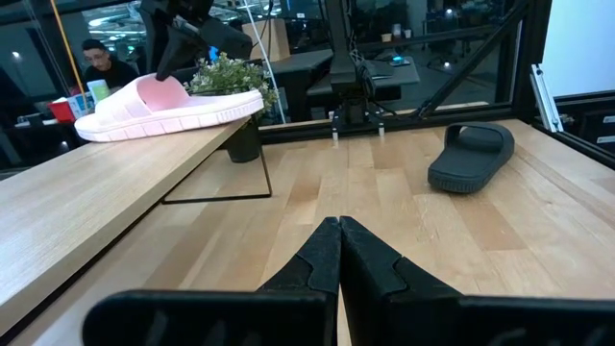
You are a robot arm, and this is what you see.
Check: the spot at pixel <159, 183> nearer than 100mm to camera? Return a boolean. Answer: false
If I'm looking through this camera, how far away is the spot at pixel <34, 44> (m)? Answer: 2.959
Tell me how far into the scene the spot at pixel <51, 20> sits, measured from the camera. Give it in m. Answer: 2.887
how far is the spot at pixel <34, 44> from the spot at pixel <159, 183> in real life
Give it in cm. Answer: 392.0
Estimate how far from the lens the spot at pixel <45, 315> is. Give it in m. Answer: 0.341
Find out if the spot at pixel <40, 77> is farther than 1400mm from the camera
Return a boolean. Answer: true
